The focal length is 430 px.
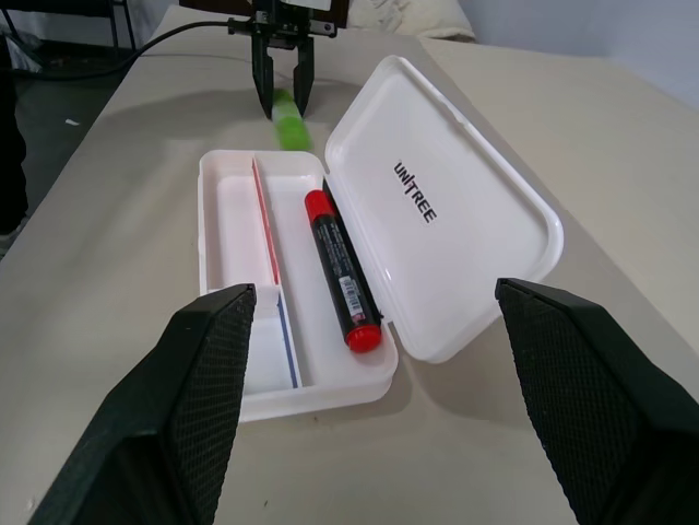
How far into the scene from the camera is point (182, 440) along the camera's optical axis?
61 millimetres

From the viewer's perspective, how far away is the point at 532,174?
42.8cm

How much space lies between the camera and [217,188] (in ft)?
0.989

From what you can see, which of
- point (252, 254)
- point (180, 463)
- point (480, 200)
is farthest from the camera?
point (252, 254)

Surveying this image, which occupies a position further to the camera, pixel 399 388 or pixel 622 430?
pixel 399 388

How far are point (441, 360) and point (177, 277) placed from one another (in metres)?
0.153

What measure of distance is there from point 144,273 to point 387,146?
16.2 centimetres

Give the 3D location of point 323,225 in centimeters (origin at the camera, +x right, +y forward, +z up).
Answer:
(-1.1, 26.1, 2.2)

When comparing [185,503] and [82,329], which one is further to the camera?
[82,329]

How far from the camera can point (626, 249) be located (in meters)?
0.354

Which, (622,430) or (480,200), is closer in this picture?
(622,430)

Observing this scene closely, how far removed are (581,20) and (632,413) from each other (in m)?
1.095

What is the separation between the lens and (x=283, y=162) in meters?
0.312

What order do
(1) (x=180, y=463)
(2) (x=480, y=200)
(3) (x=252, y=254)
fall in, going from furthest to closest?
1. (3) (x=252, y=254)
2. (2) (x=480, y=200)
3. (1) (x=180, y=463)

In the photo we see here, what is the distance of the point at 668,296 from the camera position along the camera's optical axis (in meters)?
0.317

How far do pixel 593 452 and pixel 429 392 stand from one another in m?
0.156

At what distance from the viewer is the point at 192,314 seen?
7.7 centimetres

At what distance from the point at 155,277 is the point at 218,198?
3.03 inches

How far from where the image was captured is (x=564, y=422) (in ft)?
0.240

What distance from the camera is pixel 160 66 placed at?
1.466 ft

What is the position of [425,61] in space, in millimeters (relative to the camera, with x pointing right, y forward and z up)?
(120, 622, 290)

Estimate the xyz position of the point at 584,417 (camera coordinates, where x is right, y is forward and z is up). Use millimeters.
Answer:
(38, 68, -25)

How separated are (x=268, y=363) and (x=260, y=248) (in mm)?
83
